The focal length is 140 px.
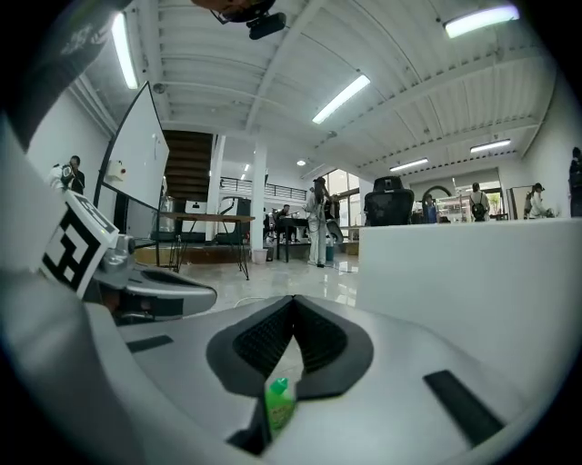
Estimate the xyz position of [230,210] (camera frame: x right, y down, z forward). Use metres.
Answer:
(-1.333, -0.406, 2.837)

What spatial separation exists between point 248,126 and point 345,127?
2.107 metres

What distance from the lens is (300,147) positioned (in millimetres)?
3309

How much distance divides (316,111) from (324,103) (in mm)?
241

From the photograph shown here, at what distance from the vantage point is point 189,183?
3.325 metres

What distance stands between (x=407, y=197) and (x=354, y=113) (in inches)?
87.22

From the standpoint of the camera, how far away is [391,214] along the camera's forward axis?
4.150 ft

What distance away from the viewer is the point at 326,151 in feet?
11.546

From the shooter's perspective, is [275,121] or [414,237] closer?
[414,237]

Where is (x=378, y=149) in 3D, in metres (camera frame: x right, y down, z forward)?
(2.441, -2.241, 3.189)

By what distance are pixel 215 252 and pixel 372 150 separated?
4.633 meters

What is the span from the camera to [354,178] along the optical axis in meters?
5.851

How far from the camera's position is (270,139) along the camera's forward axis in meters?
2.907

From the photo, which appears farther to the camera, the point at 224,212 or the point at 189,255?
the point at 224,212

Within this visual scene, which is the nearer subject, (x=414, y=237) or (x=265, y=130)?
(x=414, y=237)

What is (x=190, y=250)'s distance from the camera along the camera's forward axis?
2.077 m

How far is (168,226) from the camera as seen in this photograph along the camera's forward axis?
8.615ft

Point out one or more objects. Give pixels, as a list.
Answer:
- bottle (279, 402)
